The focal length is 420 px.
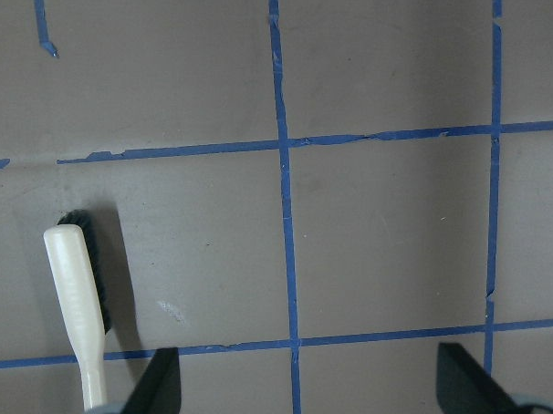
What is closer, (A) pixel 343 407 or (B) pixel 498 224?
(B) pixel 498 224

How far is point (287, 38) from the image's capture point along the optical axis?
1.465ft

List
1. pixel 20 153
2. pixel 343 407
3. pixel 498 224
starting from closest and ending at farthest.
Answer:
pixel 20 153 → pixel 498 224 → pixel 343 407

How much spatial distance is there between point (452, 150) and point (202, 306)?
0.34m

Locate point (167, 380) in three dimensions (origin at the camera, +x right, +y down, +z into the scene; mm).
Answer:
(-33, 53, 129)

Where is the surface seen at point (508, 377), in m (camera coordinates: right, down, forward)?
(0.289, 0.212, 0.530)

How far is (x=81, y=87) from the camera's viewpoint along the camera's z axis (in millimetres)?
450

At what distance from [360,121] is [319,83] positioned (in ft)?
0.20

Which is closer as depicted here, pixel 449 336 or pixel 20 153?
pixel 20 153

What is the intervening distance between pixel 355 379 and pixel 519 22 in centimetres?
44.7

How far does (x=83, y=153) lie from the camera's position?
46.3cm

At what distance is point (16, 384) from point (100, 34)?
1.393 feet

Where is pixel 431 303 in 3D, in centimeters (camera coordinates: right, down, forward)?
(18.4, 11.5, 50.8)

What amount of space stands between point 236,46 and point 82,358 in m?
0.37

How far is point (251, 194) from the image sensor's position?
47.7 cm

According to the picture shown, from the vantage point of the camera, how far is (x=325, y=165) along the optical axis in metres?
0.47

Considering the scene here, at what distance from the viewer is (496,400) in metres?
0.11

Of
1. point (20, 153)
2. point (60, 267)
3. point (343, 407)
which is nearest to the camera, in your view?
point (60, 267)

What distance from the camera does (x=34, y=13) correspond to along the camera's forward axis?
1.423 ft

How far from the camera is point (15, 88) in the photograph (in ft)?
1.47

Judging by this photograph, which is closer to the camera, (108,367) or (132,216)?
(132,216)

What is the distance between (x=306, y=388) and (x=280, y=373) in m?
0.04

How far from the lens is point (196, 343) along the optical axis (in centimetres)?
50.9
